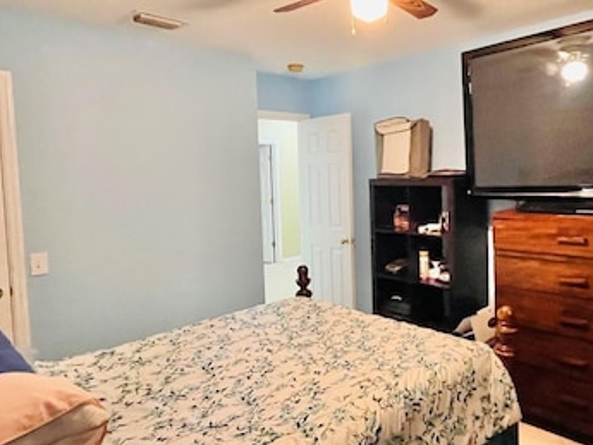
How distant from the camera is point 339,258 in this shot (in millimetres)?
4115

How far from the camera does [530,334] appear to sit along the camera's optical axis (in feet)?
7.84

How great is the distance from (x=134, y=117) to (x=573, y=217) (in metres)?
2.74

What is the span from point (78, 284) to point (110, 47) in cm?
146

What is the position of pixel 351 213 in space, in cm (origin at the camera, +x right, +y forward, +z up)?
(51, 398, 8)

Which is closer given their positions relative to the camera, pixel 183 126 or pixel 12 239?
pixel 12 239

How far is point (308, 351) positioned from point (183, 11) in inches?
78.2

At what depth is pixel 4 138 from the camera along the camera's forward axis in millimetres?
2716

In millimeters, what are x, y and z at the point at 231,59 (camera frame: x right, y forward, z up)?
(-461, 3526, 1250)

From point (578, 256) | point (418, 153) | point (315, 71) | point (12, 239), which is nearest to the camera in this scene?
point (578, 256)

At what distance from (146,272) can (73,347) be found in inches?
22.4

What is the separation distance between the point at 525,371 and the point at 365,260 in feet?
5.94

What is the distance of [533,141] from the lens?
2.39 metres

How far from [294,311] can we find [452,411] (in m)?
1.11

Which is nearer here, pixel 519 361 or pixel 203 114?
pixel 519 361

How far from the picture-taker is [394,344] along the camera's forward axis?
2031 millimetres

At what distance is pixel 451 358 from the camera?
1.83 m

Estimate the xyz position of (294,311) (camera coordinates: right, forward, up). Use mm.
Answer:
(18, 2630, -492)

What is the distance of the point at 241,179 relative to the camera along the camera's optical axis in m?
3.63

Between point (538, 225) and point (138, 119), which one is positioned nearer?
point (538, 225)

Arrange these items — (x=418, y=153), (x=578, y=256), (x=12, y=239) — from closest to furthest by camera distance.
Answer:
1. (x=578, y=256)
2. (x=12, y=239)
3. (x=418, y=153)

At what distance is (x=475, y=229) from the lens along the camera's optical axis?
10.0 feet

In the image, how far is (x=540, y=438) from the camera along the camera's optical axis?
7.85 ft
